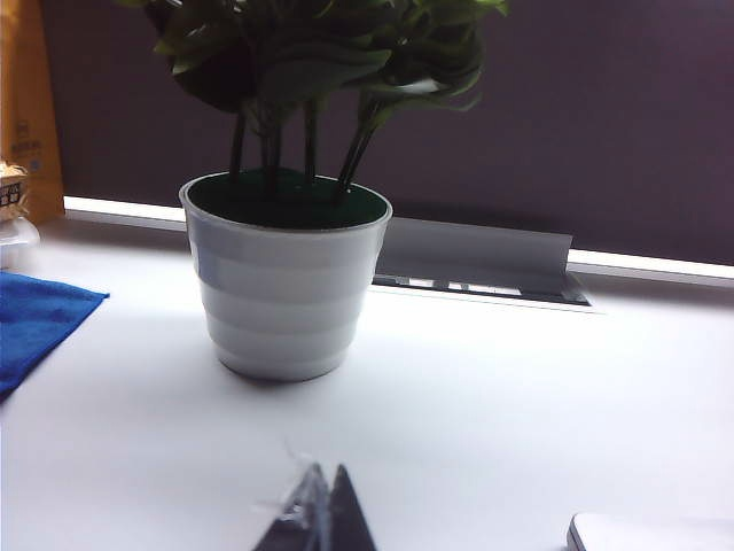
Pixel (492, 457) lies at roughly 0.358 m from the camera.
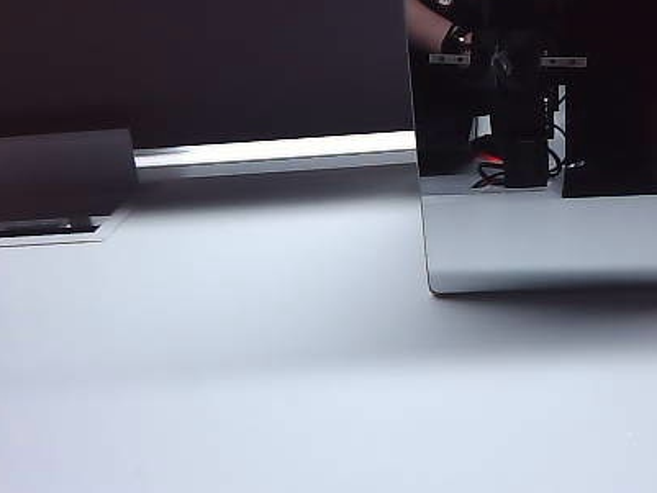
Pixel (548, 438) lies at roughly 0.332 m from the camera.
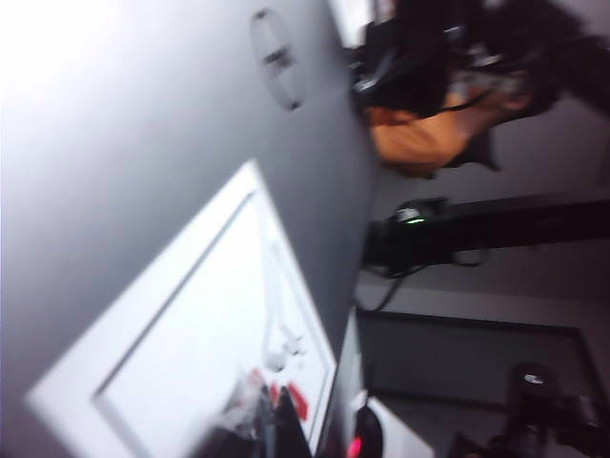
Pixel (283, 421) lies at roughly 0.085 m from the camera.
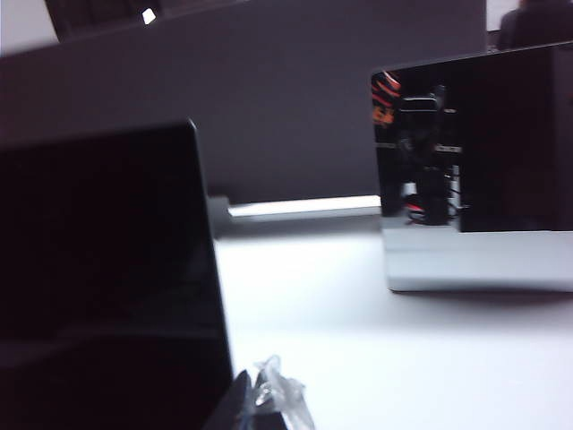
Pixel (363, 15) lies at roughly 0.590 m from the camera.
